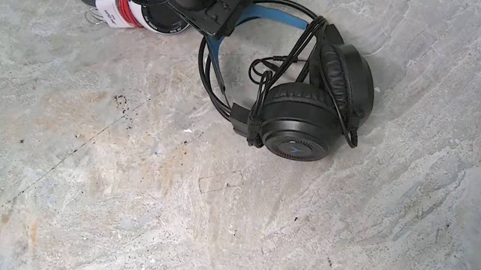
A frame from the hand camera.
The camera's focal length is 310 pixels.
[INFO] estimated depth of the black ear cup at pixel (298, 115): 13.3 inches
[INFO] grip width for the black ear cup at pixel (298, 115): 3.4 inches
